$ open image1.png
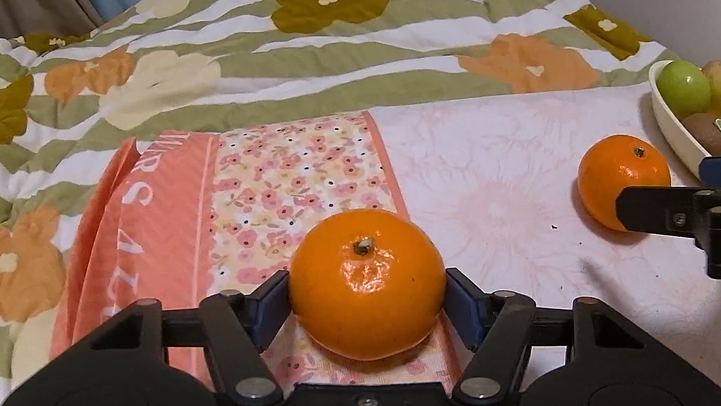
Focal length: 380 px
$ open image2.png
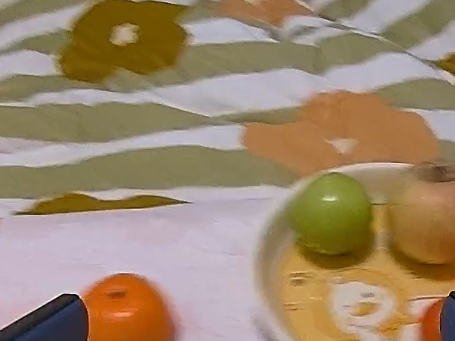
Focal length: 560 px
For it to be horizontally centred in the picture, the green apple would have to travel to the left.
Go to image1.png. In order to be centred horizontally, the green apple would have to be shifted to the left.
